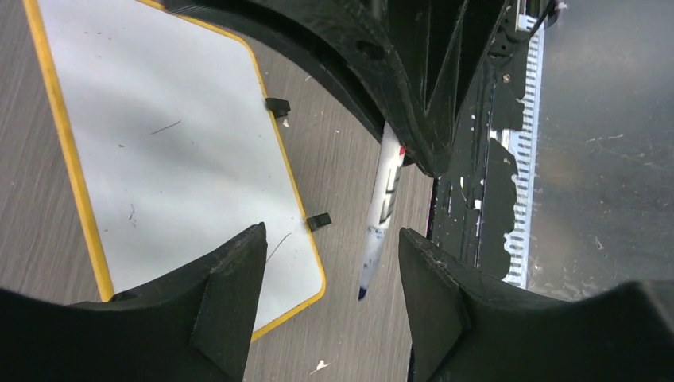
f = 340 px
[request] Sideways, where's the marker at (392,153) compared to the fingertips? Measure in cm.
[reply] 2.5 centimeters right
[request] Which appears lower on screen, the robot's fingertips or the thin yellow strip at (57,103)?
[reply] the robot's fingertips
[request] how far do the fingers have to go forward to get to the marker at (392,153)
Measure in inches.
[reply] approximately 0.8 inches
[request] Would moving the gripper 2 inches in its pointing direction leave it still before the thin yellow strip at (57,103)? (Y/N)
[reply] Y
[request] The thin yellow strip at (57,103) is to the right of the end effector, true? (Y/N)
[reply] N
